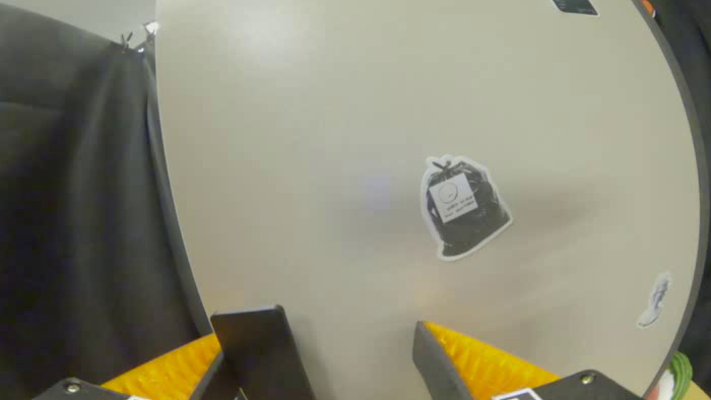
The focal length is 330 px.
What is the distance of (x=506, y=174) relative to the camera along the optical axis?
0.453 ft

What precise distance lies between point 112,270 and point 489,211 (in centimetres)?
79.0

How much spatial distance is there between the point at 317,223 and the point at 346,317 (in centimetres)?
5.1

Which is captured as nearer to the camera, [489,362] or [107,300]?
[489,362]

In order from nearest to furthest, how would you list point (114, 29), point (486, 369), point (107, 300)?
point (486, 369) < point (107, 300) < point (114, 29)

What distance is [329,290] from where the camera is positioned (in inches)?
5.66

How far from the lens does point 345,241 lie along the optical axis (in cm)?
14.4

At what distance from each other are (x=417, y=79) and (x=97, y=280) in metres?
0.751

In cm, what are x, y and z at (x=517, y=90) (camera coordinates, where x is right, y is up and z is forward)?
(7.8, 5.9, 13.8)

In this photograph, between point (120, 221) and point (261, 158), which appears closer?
point (261, 158)

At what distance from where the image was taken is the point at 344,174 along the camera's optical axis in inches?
5.70

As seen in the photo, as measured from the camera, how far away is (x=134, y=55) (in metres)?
0.783

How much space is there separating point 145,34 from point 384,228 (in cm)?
122.2

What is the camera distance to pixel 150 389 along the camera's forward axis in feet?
0.248

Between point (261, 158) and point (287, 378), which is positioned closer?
point (287, 378)

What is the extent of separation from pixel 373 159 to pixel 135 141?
0.874 metres

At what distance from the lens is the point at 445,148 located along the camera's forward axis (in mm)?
141

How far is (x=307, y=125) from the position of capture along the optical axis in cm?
14.7

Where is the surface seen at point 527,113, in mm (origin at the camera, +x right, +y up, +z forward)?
(82, 46, 138)

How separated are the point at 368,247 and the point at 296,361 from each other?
0.064 m

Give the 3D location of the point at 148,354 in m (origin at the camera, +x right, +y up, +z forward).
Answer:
(-0.493, -0.436, 0.609)

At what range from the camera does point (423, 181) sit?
142 millimetres

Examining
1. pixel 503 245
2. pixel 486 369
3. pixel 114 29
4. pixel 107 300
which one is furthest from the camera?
pixel 114 29
